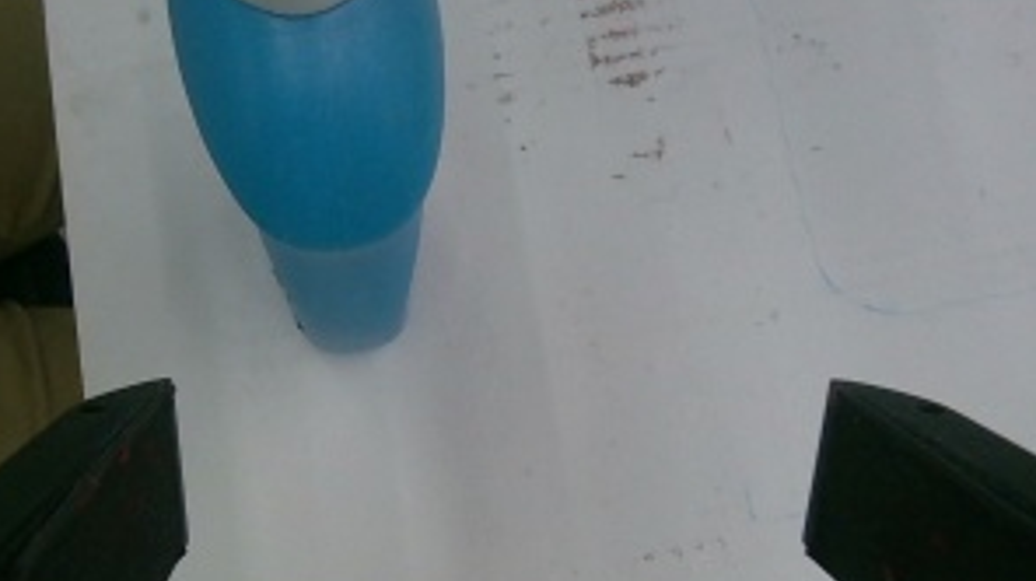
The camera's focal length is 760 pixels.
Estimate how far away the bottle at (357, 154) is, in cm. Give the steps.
Actual size ≈ 4.5 cm
Opposite edges: (211, 154), (439, 154)
Size in the image = 439 - 211 = 228 px
Depth = focal length * actual size / size in the image = 760 * 4.5 / 228 = 15.0 cm
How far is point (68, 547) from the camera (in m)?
0.07
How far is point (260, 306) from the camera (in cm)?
30.4
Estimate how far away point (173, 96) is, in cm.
31.3
